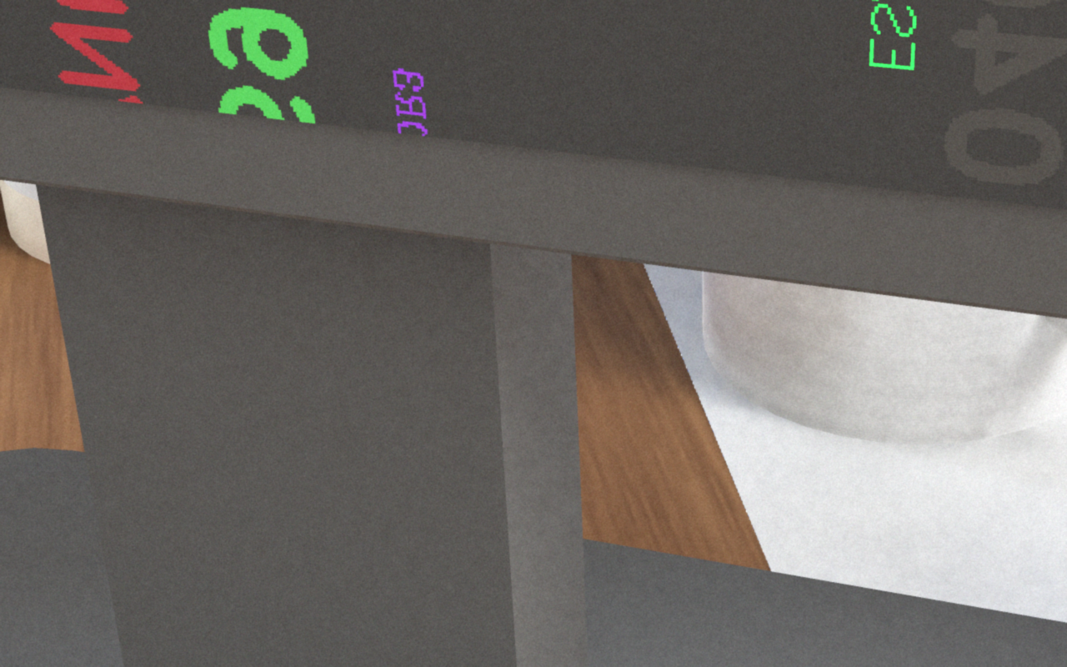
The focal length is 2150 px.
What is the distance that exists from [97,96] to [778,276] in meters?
0.07

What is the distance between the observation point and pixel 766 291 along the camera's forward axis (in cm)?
37.9

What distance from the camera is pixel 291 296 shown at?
9.40 inches

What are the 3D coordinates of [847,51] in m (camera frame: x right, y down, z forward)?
(0.028, -0.025, 0.190)

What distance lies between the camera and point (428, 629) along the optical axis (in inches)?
10.12

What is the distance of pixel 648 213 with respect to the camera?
0.21 metres

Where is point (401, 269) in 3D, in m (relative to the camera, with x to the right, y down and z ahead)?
(-0.014, -0.007, 0.232)

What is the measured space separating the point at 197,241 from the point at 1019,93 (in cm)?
9.6

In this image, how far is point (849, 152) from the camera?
0.20m

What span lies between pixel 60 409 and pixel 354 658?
0.16m

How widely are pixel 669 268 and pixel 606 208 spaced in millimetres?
232

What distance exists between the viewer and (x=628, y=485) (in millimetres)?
374

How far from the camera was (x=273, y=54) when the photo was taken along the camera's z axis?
8.32 inches

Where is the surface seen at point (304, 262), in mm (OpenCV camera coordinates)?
(-25, -8, 236)

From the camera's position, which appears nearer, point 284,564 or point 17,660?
point 284,564

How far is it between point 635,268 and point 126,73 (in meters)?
0.23

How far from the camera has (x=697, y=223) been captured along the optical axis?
0.20 meters

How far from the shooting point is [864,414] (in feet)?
1.25

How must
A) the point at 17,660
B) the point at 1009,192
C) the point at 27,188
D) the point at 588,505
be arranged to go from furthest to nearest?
the point at 27,188, the point at 588,505, the point at 17,660, the point at 1009,192

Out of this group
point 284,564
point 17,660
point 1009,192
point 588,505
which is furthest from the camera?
point 588,505

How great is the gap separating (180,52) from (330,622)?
0.08m

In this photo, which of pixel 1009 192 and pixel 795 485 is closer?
pixel 1009 192
